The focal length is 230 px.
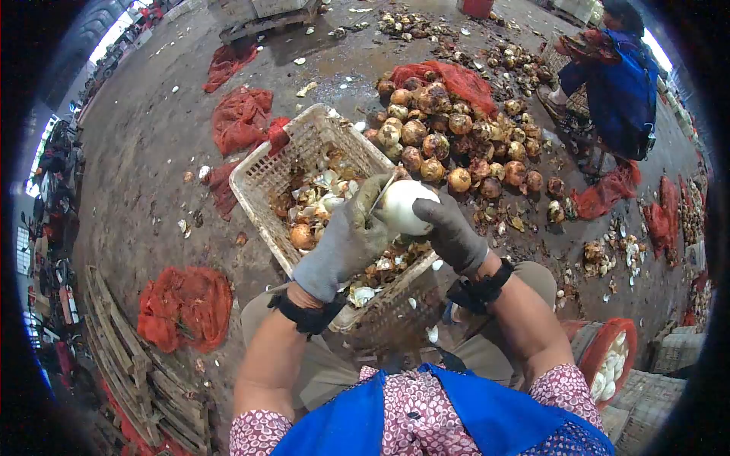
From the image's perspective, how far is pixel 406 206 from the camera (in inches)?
10.74

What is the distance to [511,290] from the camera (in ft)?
0.875

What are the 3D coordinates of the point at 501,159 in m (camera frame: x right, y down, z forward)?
(0.509, -0.259, 0.756)

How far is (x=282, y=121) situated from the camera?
2.009ft

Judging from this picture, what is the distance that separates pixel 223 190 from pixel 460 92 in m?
1.016

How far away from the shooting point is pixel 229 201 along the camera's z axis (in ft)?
2.725

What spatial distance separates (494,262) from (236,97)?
1.340 metres

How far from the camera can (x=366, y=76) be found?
3.054 feet

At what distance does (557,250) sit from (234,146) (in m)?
1.425

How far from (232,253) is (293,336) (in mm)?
694

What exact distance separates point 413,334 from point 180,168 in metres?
1.356

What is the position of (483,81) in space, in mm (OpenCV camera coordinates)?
(516, -655, 801)

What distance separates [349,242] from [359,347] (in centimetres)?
58.5

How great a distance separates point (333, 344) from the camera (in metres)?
0.715

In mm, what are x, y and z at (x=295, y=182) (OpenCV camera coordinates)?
(-254, -159, 784)

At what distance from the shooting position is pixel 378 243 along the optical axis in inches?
10.25

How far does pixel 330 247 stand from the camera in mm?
262

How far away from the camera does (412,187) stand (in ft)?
0.915
